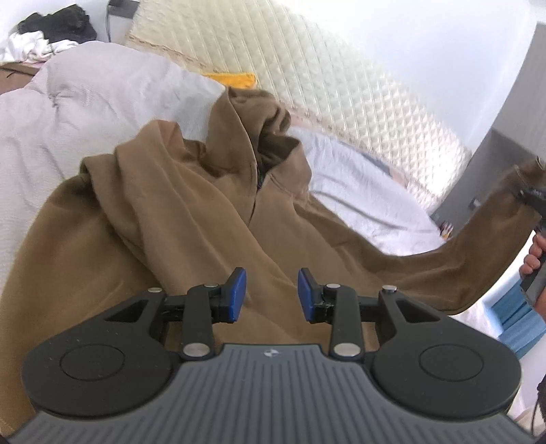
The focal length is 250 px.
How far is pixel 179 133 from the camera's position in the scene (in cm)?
50.9

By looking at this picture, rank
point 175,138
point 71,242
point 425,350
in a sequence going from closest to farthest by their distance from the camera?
1. point 425,350
2. point 71,242
3. point 175,138

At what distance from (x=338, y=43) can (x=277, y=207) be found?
31.76 inches

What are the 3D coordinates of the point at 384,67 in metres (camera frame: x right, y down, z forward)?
(0.479, -0.660, 0.925)

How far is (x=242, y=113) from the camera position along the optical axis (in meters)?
0.555

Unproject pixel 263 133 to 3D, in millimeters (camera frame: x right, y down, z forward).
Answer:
(-25, -198, 584)

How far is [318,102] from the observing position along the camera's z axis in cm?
97.8

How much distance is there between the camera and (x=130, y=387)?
4.3 centimetres

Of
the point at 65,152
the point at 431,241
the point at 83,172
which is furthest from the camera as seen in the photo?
the point at 431,241

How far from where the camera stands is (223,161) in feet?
1.742

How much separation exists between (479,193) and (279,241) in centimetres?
175.6

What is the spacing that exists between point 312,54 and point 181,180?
32.80 inches

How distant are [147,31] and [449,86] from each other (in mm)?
1507

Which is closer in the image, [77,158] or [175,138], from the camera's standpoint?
[77,158]

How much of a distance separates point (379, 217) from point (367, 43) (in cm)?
80.2

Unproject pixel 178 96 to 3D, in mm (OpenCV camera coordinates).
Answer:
(-253, -326, 611)

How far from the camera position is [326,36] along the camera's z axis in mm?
836

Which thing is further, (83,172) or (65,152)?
(65,152)

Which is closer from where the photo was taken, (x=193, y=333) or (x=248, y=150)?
(x=193, y=333)

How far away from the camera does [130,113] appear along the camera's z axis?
1.715 ft

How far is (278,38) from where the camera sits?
82.7 centimetres

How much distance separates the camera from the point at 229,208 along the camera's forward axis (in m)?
0.368

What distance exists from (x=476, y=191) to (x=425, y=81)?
893 mm
